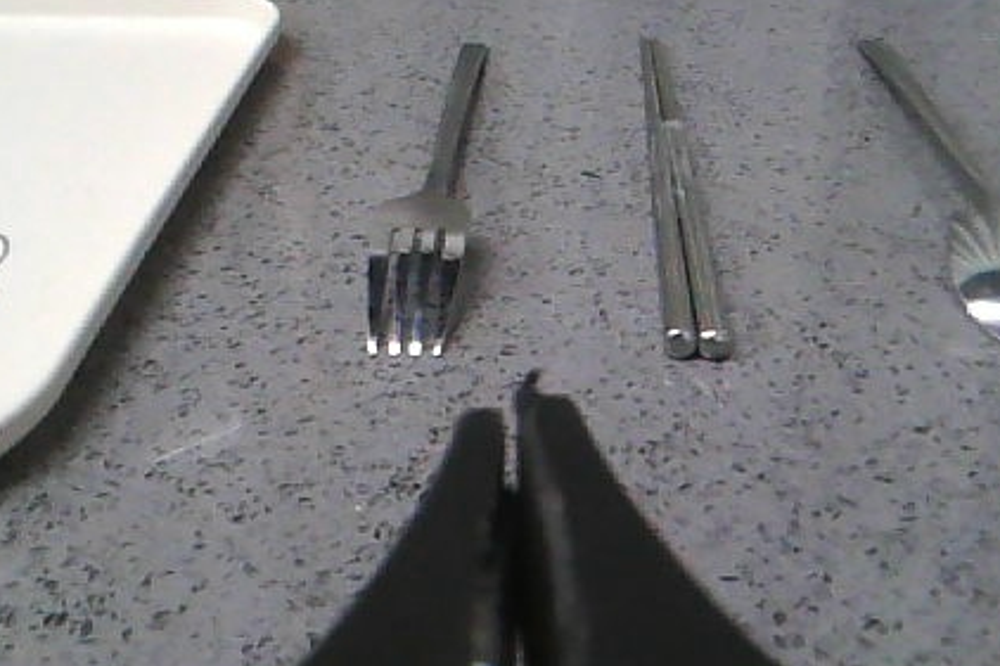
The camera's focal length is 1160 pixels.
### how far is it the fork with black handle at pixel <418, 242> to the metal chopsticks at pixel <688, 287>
Approx. 2.6 inches

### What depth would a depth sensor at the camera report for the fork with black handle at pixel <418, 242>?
Approx. 11.2 inches

